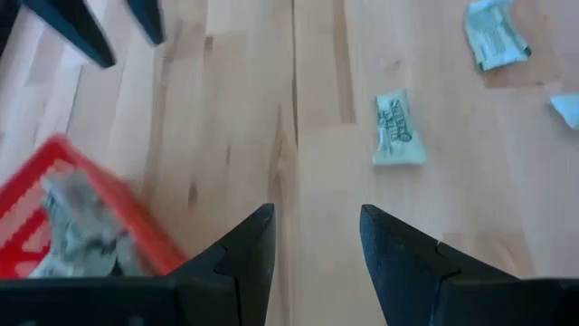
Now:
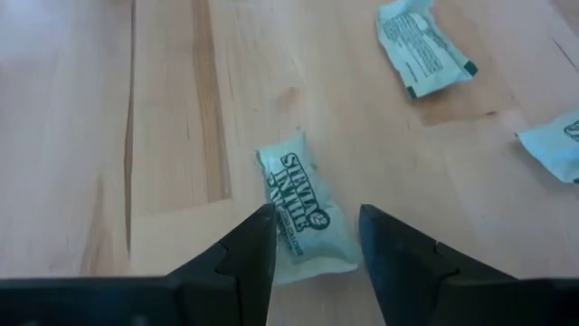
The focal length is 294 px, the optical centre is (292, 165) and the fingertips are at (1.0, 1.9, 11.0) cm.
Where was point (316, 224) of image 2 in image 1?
[403, 139]
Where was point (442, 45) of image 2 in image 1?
[510, 34]
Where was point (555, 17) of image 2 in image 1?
out of view
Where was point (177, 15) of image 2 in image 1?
[322, 6]
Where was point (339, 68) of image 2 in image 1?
[432, 48]
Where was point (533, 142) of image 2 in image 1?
[559, 103]
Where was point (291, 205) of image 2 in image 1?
[391, 128]
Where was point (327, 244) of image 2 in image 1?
[408, 149]
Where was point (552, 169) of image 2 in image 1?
[569, 122]
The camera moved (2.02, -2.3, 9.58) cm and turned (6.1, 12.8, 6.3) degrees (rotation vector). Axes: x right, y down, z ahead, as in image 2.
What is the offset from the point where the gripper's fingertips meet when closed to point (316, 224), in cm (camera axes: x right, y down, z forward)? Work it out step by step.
Same point in image 1: (403, 139)
Lens distortion: small
Without the rotation = (403, 139) rotated by (-6.1, -12.8, -6.3) degrees = (331, 163)
Parallax in y = 163 - 224 = -61 px
Pixels from centre = 163 - 165 = -2 px
Depth = (focal length * move down - pixels from centre * move ahead) / parallax = (294 * (-2.3) - (-2) * 9.58) / (-61) = (-676.2 - (-19.16)) / (-61) = -657.04 / (-61) = 10.8 cm
Right of the camera = (x - centre x) * depth / focal length = (316 - 292) * 10.8 / 294 = 0.9 cm
Down from the camera = (y - centre y) * depth / focal length = (224 - 165) * 10.8 / 294 = 2.2 cm
From the fingertips = (right, down, depth) - fingertips = (0.9, 2.2, 10.8) - (1.0, 1.9, 11.0) = (-0.1, 0.3, -0.2) cm
Between the fingers? yes
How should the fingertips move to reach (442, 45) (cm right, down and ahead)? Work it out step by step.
Same point in image 1: (510, 34)
Lens distortion: small
Without the rotation = (510, 34) rotated by (-6.1, -12.8, -6.3) degrees = (404, 67)
Parallax in x = 404 - 442 = -38 px
Pixels from centre = 404 - 292 = 112 px
Depth = (focal length * move right - pixels from centre * move ahead) / parallax = (294 * 2.02 - 112 * 9.58) / (-38) = (593.88 - 1072.96) / (-38) = -479.08 / (-38) = 12.6 cm
Right of the camera ≈ 6.6 cm
Down from the camera ≈ -5.2 cm
From the fingertips = (right, down, depth) - fingertips = (6.6, -5.2, 12.6) - (1.0, 1.9, 11.0) = (5.6, -7.1, 1.6) cm
Between the fingers? no
